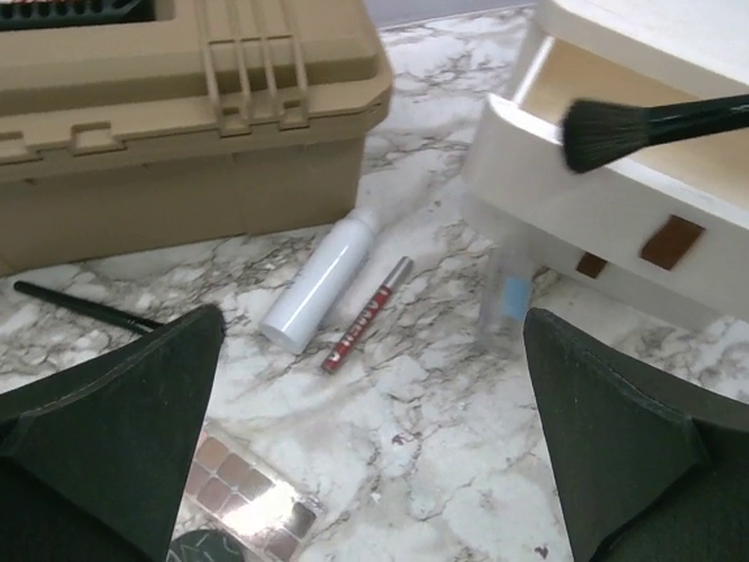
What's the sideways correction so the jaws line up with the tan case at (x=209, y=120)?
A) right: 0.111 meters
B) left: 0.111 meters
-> B) left: 0.111 meters
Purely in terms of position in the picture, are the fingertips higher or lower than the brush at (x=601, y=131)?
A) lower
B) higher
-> A) lower
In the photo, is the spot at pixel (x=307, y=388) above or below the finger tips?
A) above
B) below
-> B) below
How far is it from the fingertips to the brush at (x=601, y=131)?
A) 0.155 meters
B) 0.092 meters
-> A) 0.155 meters
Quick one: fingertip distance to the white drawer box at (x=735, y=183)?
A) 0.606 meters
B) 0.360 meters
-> B) 0.360 meters
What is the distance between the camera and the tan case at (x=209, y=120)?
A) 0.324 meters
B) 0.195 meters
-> A) 0.324 meters
